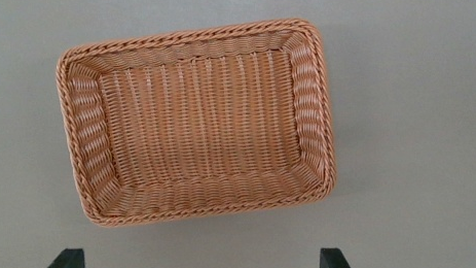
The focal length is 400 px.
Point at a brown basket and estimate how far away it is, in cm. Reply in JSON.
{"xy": [191, 123], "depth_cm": 56.7}
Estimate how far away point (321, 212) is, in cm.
59.7
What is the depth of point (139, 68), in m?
0.56
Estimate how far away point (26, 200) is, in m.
0.59
